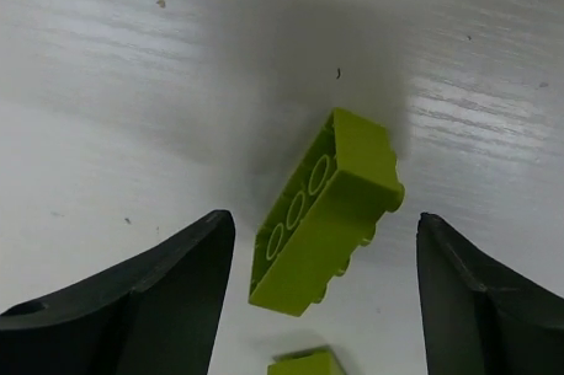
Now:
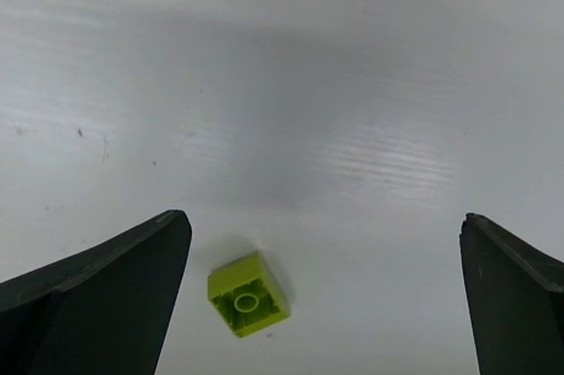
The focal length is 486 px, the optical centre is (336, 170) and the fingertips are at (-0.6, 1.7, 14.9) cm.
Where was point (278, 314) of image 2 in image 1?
out of view
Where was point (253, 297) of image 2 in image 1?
out of view
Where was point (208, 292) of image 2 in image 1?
out of view
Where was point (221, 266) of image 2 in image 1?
[283, 355]
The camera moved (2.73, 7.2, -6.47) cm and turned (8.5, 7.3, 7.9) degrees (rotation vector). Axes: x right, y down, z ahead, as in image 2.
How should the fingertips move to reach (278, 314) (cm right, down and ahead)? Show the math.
Same point in image 1: out of view, so can't triangulate
Depth by eye ≈ 27.4 cm
Right of the camera = (x − centre x) × depth / focal length = (278 − 336) × 27.4 / 486 = -3.3 cm
Down from the camera = (y − centre y) × depth / focal length = (314 − 170) × 27.4 / 486 = 8.1 cm
Offset = (right, down, depth) − fingertips = (-3.3, 8.1, 27.4) − (-0.6, 1.7, 14.9) = (-2.7, 6.4, 12.5) cm
Between the fingers? no
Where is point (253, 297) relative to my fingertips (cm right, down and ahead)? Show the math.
Same point in image 1: out of view, so can't triangulate
Depth by eye ≈ 27.1 cm
Right of the camera = (x − centre x) × depth / focal length = (253 − 336) × 27.1 / 486 = -4.6 cm
Down from the camera = (y − centre y) × depth / focal length = (297 − 170) × 27.1 / 486 = 7.1 cm
Offset = (right, down, depth) − fingertips = (-4.6, 7.1, 27.1) − (-0.6, 1.7, 14.9) = (-4.0, 5.4, 12.2) cm
Between the fingers? no
